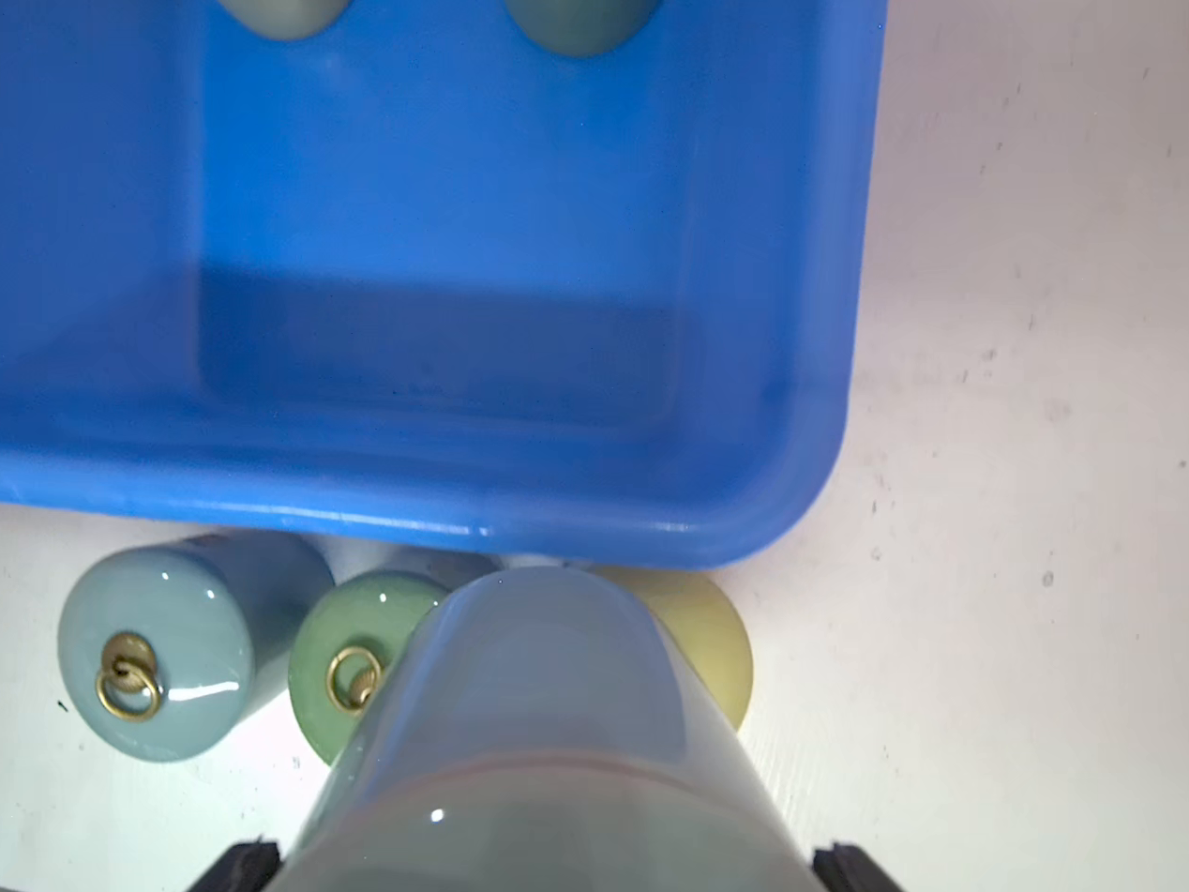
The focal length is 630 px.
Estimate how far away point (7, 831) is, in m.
0.359
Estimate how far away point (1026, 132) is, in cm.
28.0
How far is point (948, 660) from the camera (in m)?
0.302
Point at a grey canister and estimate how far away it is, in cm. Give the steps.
Pixel: (178, 625)
Edge pixels: (180, 542), (218, 740)
Span in pixels = √((218 - 180)² + (740 - 542)²) = 202 px
Real span ≈ 7.5 cm
Distance from the camera = focal length × real span / span in pixels = 630 × 7.5 / 202 = 23.4 cm
